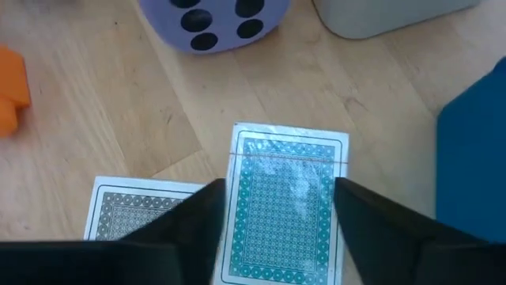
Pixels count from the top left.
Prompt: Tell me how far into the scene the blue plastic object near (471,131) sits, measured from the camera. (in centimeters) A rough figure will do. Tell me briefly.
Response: Looks like 13 centimeters.

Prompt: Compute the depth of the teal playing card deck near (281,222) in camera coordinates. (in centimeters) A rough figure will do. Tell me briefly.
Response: Maybe 14 centimeters.

